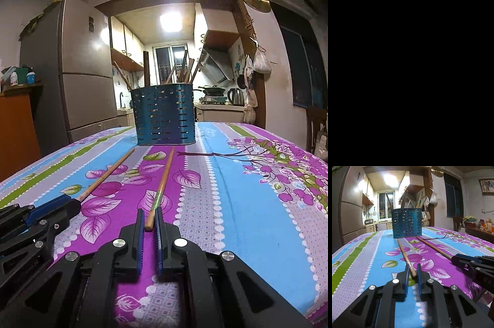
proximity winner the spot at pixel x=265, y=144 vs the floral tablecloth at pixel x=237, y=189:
the floral tablecloth at pixel x=237, y=189
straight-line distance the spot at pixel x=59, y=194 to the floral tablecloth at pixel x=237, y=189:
0.232 metres
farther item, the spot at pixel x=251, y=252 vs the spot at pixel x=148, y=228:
the spot at pixel x=148, y=228
